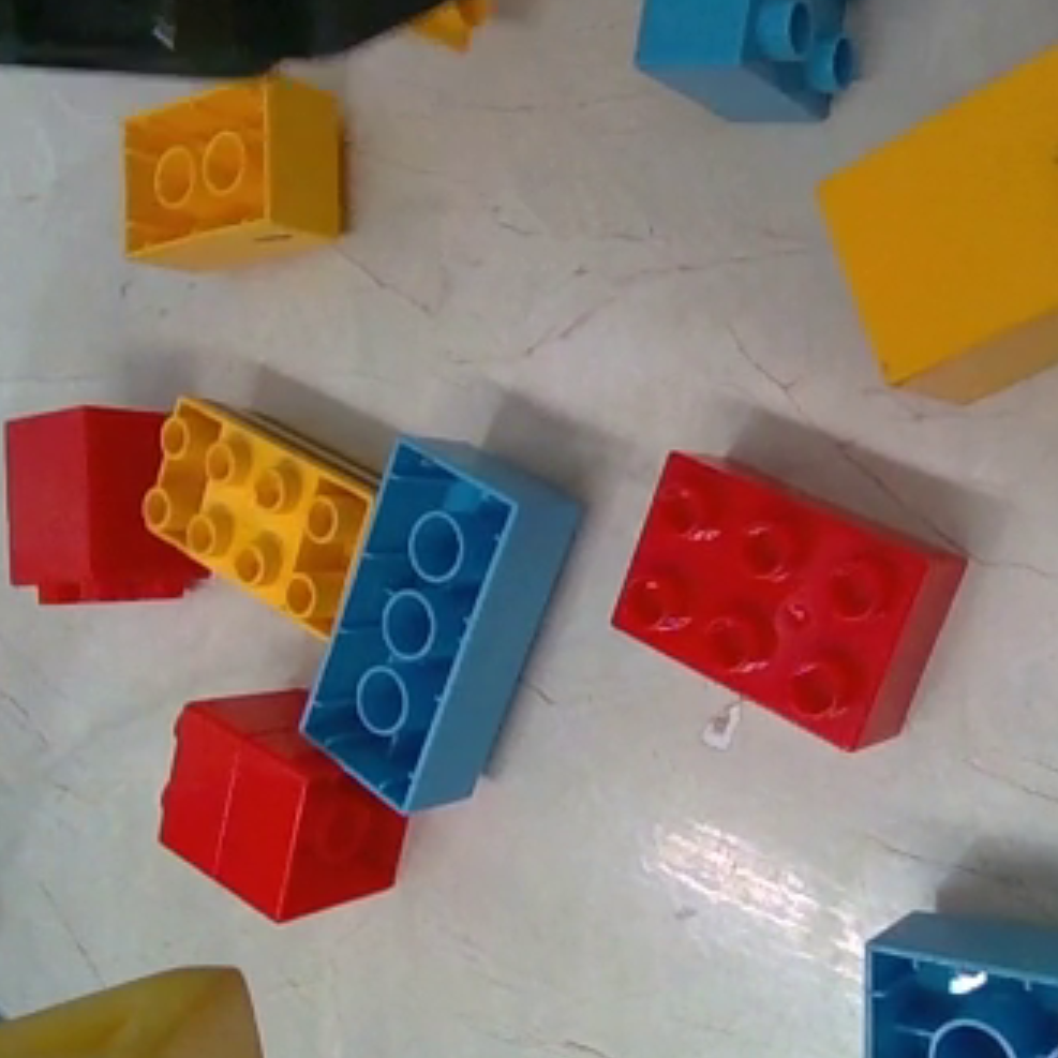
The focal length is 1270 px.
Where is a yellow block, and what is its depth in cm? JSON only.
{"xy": [1014, 233], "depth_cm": 16.4}
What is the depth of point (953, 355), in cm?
16.9
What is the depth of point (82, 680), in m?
0.327
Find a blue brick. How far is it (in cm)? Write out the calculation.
Location: (464, 551)
Edge pixels: (347, 597), (525, 662)
Size in pixels = √((525 − 347)² + (662 − 597)²) = 189 px
Real size ≈ 3.7 cm
Depth = focal length × real size ÷ size in pixels = 1270 × 3.7 ÷ 189 = 24.9 cm
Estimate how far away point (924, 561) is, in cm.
18.6
